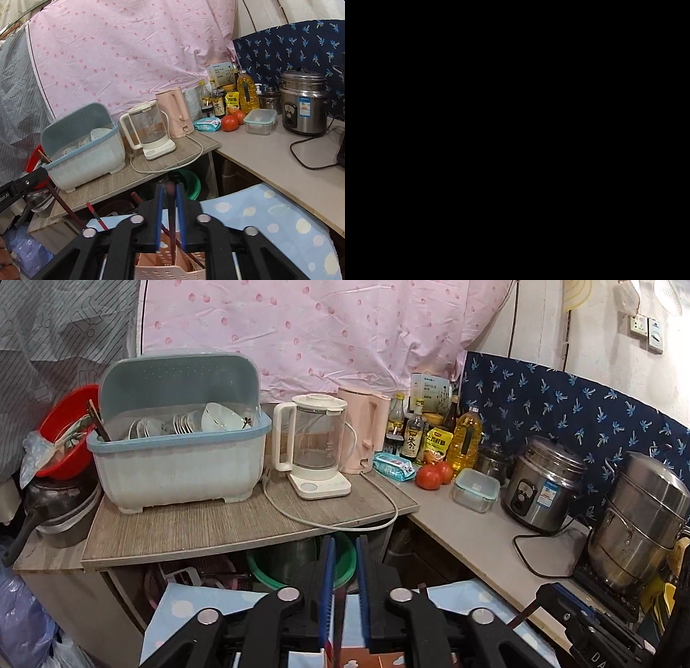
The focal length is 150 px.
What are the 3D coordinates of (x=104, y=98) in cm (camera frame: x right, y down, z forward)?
(-36.8, -23.2, 76.6)

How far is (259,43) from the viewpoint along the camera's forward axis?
73.2cm

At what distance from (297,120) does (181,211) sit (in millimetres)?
656

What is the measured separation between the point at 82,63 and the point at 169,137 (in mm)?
629

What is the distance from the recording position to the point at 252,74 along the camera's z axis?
37.79 inches

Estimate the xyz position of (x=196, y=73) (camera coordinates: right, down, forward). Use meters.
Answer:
(0.158, -0.441, 0.958)

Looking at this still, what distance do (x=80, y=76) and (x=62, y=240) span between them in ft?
2.957

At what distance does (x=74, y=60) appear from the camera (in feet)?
2.077

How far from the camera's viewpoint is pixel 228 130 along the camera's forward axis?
29.17 inches

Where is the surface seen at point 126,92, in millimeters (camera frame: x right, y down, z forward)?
(-254, -266, 804)

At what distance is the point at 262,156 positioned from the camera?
0.487 metres

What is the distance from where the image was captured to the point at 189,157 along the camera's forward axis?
0.588m

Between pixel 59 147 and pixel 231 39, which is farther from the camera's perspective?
pixel 231 39

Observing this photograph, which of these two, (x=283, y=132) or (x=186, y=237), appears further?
(x=283, y=132)

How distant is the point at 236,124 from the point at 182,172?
0.372 m

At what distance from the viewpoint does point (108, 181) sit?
0.592m

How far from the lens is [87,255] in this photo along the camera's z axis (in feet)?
0.146

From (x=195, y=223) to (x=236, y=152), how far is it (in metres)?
0.548

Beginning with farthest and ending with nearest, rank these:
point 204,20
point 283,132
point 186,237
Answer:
point 204,20
point 283,132
point 186,237

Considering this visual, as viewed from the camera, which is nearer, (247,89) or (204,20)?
(247,89)

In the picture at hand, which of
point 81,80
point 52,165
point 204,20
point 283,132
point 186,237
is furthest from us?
point 204,20

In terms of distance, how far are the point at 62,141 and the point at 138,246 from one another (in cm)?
87.0

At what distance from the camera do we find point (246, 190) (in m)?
0.425
